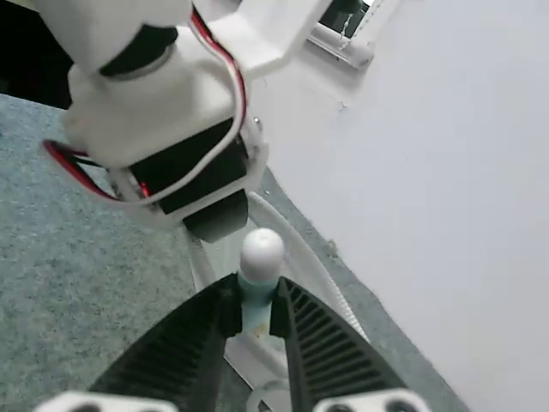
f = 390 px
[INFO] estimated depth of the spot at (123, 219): 37.1 cm
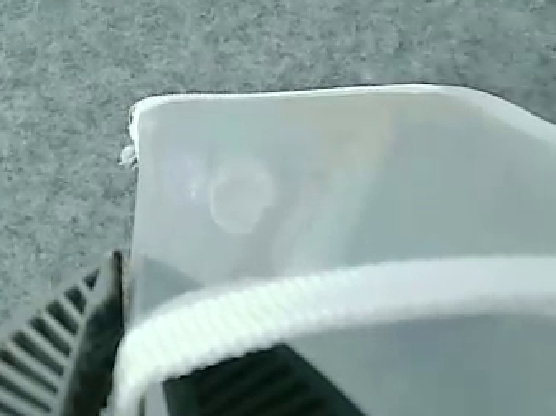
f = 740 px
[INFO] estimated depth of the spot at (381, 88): 28.1 cm
